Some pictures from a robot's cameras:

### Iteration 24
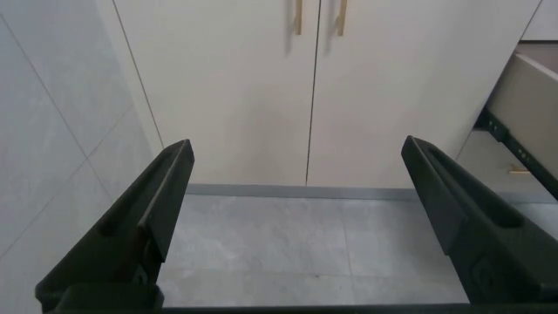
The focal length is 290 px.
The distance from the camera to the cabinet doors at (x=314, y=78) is 0.648 meters.
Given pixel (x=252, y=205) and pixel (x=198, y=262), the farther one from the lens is pixel (x=252, y=205).
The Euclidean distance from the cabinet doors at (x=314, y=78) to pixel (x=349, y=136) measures 0.194 meters.

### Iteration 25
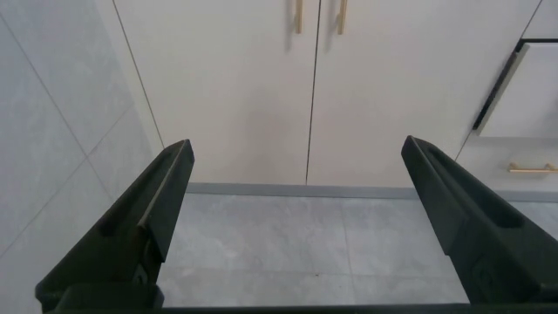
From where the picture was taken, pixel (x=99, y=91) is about 0.582 meters away.
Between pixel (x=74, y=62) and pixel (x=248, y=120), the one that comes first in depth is pixel (x=74, y=62).
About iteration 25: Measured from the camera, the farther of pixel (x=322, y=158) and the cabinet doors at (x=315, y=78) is pixel (x=322, y=158).

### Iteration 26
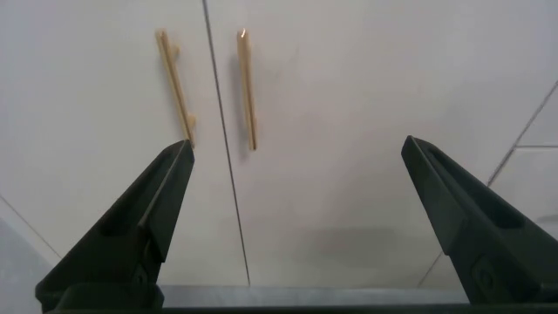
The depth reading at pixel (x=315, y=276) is 0.669 meters.
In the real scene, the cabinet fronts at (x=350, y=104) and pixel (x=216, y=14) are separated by 0.175 meters, point to point.
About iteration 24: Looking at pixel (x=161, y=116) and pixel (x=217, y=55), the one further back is pixel (x=161, y=116).
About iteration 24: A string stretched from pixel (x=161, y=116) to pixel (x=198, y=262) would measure 0.429 meters.
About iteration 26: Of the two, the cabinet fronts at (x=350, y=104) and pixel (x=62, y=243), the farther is pixel (x=62, y=243).
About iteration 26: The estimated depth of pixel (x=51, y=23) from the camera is 0.283 meters.
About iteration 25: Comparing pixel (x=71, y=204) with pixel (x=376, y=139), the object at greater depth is pixel (x=376, y=139).
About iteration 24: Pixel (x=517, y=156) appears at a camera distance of 0.588 meters.
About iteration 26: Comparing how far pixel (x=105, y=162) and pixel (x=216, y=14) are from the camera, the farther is pixel (x=105, y=162).
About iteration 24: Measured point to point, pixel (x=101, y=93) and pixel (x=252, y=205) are 0.580 meters apart.
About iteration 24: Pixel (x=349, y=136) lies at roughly 0.756 meters from the camera.
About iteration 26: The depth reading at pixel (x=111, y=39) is 0.293 meters.
